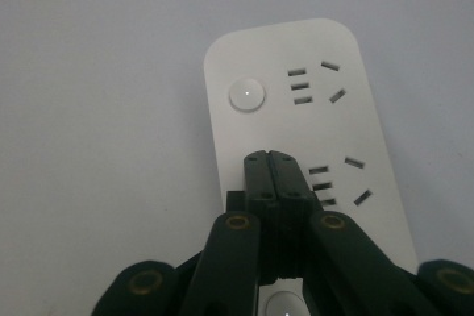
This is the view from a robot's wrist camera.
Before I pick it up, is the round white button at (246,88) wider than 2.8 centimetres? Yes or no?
no

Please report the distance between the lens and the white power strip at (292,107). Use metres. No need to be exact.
Depth: 0.12 metres.

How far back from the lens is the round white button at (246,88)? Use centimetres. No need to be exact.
The depth is 12 centimetres.

